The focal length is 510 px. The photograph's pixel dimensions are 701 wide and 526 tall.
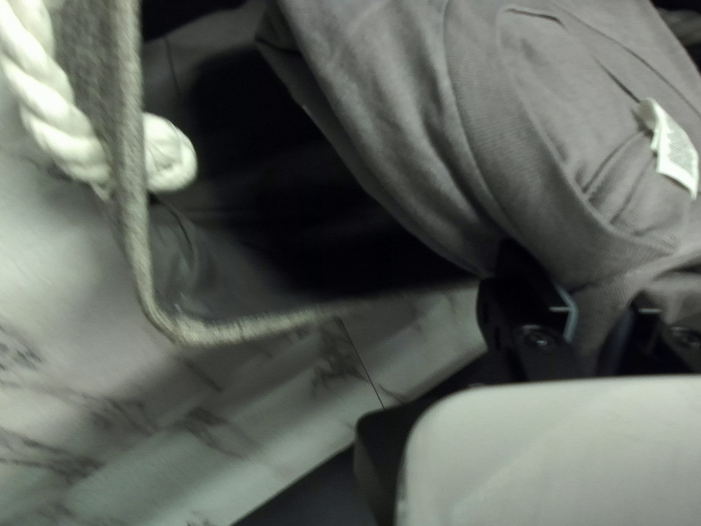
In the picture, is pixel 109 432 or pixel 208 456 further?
pixel 208 456

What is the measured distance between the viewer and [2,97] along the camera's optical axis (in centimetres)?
22.8

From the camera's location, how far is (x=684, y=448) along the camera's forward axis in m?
0.070

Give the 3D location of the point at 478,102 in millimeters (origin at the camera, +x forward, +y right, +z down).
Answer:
(120, 30, -37)

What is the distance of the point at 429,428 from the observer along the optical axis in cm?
7.6

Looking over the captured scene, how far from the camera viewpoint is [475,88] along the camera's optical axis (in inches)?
4.73

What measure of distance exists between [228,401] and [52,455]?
0.391ft

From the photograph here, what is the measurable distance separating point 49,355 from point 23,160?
0.394 ft

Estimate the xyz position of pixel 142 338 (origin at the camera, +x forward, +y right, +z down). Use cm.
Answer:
(32.4, -13.3, 4.8)

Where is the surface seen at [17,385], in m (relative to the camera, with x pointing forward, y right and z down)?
(0.299, -0.198, 0.072)

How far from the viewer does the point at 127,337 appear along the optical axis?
1.046ft

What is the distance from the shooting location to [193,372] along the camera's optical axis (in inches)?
14.09

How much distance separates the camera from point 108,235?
282 mm

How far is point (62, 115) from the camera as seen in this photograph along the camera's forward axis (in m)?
0.146

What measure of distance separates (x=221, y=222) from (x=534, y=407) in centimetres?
23.5

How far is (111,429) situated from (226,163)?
0.205 m

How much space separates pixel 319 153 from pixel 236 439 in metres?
0.247

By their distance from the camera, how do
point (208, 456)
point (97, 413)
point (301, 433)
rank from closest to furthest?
1. point (97, 413)
2. point (208, 456)
3. point (301, 433)

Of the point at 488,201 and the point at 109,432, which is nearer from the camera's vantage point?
the point at 488,201

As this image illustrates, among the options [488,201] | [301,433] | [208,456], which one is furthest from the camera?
[301,433]

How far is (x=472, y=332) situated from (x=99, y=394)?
326 mm

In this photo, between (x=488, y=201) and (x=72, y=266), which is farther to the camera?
(x=72, y=266)

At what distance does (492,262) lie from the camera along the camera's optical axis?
15.0 centimetres
